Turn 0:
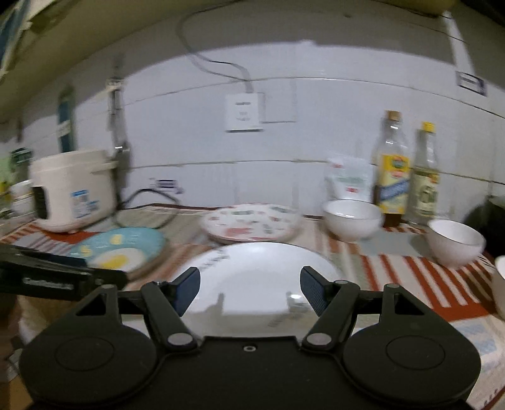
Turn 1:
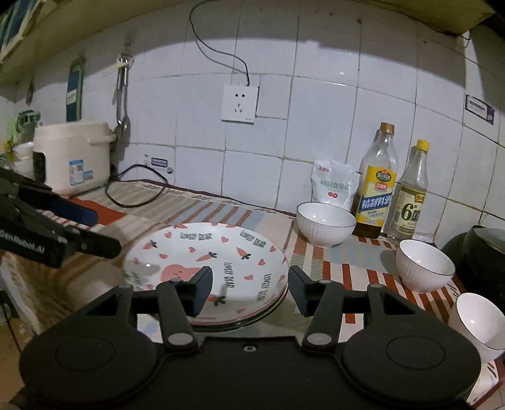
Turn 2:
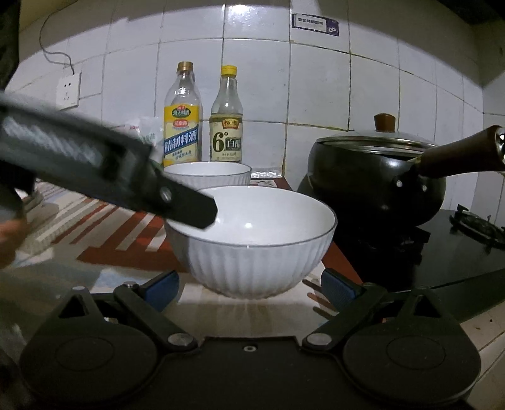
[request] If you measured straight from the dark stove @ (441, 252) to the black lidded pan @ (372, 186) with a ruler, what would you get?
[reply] Roughly 8.4 inches.
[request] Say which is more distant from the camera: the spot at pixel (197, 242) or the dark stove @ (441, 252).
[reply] The dark stove @ (441, 252).
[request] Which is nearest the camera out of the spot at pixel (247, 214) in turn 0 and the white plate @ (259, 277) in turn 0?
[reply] The white plate @ (259, 277) in turn 0.
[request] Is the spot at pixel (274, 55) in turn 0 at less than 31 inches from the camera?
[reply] Yes.
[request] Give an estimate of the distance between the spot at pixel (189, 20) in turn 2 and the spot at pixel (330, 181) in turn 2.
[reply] Roughly 19.3 inches.
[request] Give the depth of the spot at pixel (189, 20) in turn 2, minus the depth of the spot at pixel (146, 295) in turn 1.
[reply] 12.1 inches.
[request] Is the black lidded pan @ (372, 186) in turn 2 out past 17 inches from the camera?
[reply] No.
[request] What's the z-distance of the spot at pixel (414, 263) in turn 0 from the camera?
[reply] Roughly 12.7 inches.
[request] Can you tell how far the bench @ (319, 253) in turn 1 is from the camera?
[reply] Roughly 16.4 inches.
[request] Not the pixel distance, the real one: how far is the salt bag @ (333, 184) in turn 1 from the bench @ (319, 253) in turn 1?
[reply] Roughly 7.4 inches.
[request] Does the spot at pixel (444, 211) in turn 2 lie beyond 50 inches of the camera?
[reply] No.
